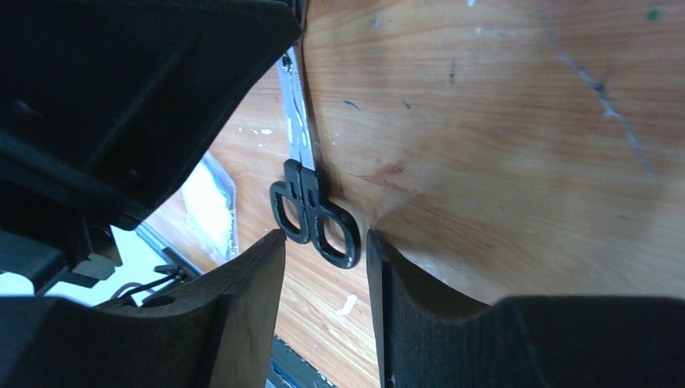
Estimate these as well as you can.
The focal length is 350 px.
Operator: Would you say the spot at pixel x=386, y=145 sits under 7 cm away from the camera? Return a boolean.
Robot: False
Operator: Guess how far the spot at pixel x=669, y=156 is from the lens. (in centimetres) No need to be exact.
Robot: 7 cm.
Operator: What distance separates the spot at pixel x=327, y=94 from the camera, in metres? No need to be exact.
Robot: 0.13 m.
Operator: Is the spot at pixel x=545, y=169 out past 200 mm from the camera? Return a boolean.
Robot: False
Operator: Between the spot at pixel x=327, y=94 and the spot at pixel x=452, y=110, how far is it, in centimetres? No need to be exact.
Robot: 5 cm.
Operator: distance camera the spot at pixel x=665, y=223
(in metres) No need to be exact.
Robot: 0.08 m.
